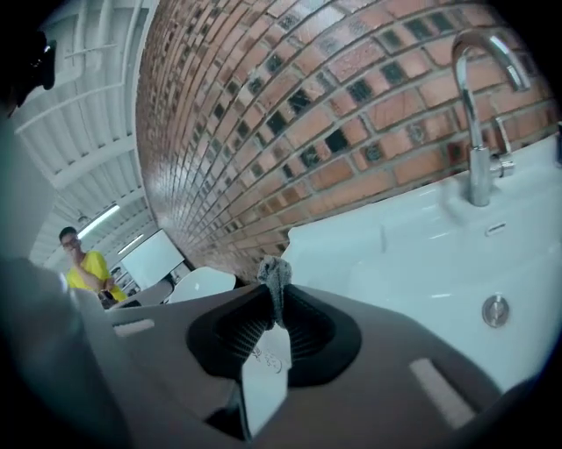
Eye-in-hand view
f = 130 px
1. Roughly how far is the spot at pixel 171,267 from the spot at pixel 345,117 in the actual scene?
347.8 cm
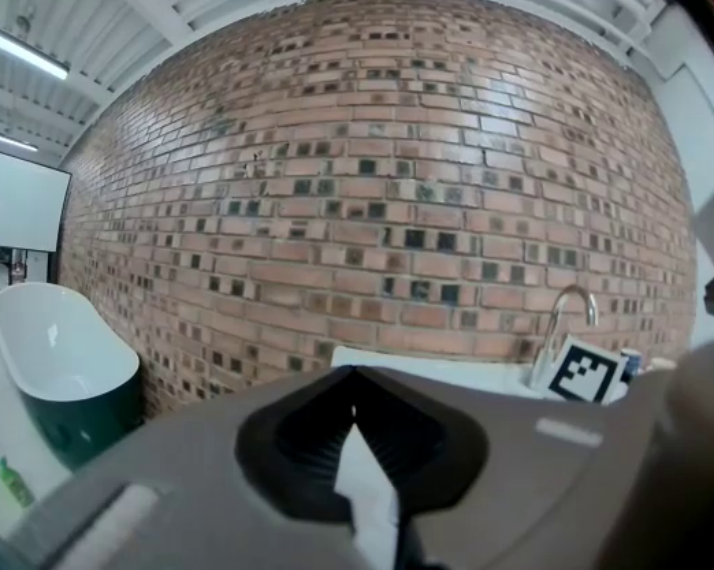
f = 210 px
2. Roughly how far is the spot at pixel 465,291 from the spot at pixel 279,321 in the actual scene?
47.5 cm
